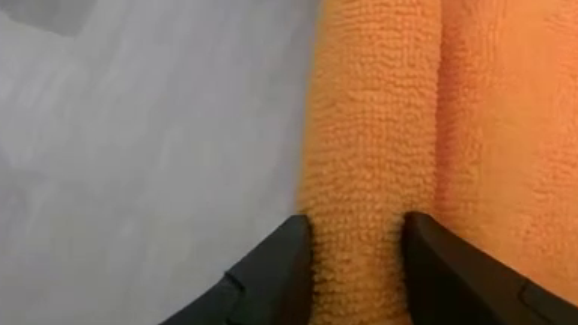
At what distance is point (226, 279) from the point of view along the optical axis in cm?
7.4

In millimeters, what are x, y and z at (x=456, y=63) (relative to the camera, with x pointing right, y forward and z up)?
(41, 115, 24)

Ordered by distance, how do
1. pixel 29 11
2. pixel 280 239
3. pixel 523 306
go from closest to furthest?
pixel 523 306, pixel 280 239, pixel 29 11

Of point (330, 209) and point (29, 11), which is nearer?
point (330, 209)

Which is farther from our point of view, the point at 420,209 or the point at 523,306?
the point at 420,209

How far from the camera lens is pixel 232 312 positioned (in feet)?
0.210

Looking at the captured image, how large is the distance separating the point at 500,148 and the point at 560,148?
1.4 cm

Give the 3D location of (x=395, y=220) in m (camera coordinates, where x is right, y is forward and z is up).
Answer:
(0.022, 0.098, -0.012)

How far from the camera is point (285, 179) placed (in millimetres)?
124

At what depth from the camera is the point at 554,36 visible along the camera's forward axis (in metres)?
0.115

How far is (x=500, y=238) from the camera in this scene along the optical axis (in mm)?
103

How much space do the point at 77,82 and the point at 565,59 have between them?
0.426 ft

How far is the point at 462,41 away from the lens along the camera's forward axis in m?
0.117

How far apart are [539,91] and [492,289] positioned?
61 millimetres

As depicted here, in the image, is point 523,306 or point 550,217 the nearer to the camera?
point 523,306

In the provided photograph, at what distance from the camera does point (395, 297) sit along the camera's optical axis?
9.5cm

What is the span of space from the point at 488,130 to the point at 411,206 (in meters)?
0.027

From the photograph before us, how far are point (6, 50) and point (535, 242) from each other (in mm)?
153

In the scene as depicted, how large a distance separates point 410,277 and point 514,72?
5.5 cm

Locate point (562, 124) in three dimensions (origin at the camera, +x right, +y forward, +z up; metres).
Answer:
(0.063, 0.107, 0.009)

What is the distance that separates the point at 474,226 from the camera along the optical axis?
0.104m

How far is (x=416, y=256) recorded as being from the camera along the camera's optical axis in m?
0.094

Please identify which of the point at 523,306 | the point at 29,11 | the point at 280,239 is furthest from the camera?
the point at 29,11
